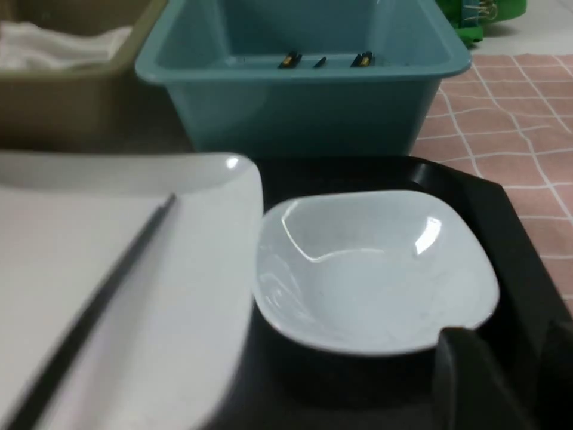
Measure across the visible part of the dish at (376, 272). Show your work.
Actual size ≈ 13.8 cm
Edge pixels: (257, 282), (491, 265)
Size in pixels = sqrt((491 - 257)^2 + (282 - 265)^2) = 235 px
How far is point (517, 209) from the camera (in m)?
0.410
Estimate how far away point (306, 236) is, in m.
0.362
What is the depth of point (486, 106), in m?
0.549
